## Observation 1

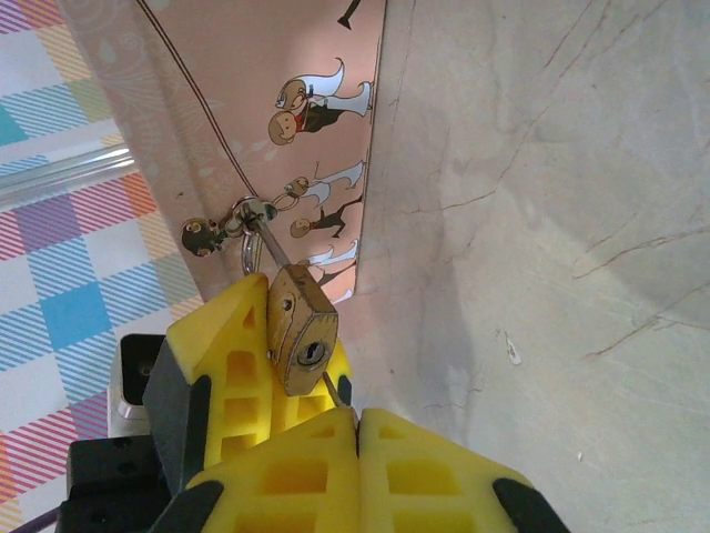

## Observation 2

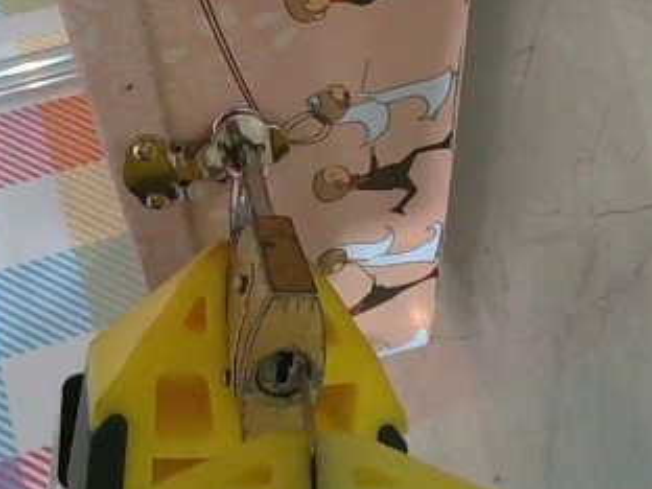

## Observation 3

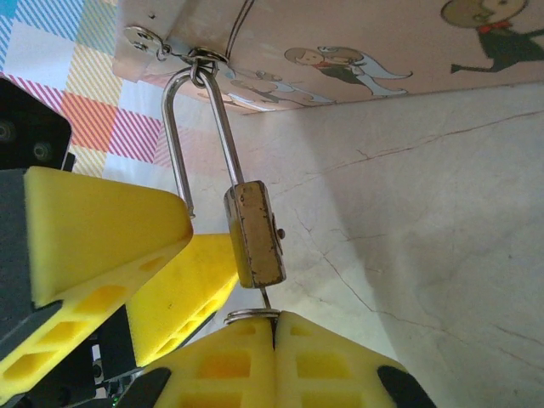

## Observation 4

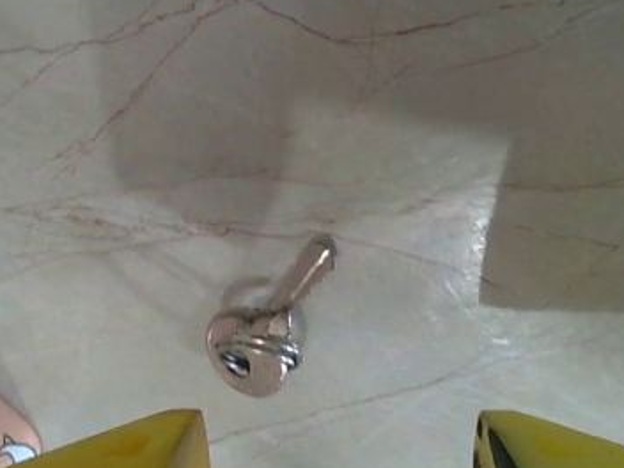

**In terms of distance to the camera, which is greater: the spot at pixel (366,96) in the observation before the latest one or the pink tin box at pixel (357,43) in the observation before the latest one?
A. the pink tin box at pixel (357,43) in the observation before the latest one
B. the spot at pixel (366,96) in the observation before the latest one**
B.

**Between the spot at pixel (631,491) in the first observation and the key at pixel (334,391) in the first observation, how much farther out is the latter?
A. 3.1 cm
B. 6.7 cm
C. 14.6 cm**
A.

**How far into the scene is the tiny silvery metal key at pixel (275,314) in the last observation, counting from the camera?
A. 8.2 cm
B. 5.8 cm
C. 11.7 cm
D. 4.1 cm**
C.

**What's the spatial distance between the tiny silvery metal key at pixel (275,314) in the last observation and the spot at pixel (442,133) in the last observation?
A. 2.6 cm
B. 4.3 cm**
B.

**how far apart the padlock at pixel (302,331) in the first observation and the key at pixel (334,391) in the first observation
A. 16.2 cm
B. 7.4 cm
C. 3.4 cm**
C.

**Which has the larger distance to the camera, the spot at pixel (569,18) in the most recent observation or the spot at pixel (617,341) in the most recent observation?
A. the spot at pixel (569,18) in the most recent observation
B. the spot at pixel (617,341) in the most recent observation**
B.

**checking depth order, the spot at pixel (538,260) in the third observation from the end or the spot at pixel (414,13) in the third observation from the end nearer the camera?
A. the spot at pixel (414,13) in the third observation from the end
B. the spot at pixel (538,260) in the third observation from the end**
A.

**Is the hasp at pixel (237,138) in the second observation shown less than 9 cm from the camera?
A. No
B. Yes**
A.

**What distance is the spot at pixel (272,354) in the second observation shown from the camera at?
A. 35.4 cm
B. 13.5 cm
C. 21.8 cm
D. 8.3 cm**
B.

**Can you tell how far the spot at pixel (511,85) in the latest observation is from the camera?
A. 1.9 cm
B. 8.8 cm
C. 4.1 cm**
B.

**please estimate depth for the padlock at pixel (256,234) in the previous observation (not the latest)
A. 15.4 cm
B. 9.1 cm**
B.

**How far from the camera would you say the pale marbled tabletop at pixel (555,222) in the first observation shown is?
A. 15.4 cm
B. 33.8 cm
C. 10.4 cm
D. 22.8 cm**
C.

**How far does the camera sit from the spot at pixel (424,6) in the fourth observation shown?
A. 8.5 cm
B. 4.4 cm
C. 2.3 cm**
A.

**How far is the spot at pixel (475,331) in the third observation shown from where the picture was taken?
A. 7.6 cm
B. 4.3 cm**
A.

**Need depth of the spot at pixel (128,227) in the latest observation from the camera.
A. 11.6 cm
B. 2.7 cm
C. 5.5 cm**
A.

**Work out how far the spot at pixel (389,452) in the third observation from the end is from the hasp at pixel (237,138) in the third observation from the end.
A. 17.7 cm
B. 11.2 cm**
B.

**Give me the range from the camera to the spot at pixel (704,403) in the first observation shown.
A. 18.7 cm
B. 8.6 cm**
B.

